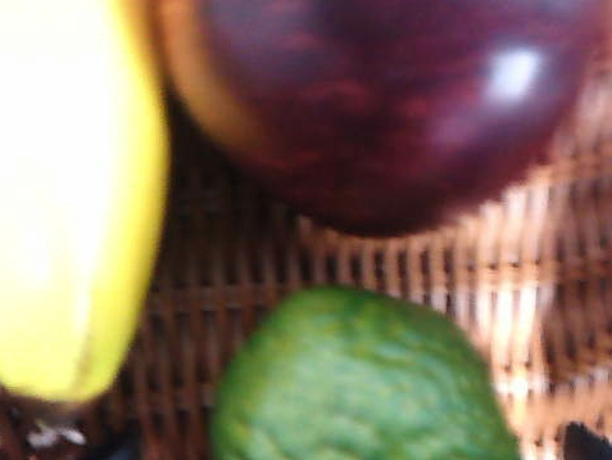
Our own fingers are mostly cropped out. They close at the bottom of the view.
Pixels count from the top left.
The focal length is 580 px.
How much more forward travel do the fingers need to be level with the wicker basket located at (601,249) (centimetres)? 2.9 centimetres
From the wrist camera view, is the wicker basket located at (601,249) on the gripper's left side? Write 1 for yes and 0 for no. 0
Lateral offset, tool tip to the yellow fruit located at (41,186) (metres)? left: 0.047 metres
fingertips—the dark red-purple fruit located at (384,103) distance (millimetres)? 75 millimetres
